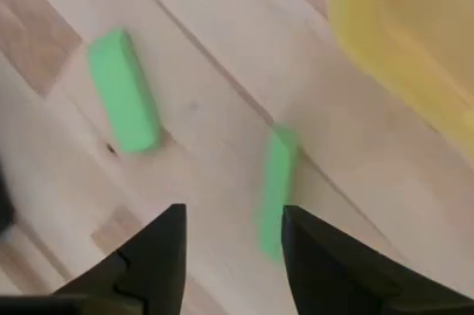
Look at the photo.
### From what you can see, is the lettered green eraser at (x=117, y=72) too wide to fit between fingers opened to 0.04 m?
nope

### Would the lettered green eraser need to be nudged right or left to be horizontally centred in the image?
right

